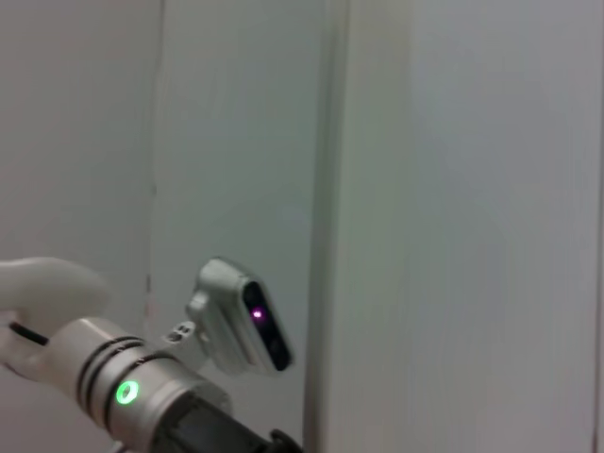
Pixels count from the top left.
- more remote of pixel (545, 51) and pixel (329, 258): Pixel (329, 258)
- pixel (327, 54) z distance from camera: 4 ft
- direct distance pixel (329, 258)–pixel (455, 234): 2 ft
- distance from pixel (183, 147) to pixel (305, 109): 1 ft
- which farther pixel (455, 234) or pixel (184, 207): Pixel (184, 207)
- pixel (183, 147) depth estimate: 4 ft
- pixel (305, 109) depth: 4 ft
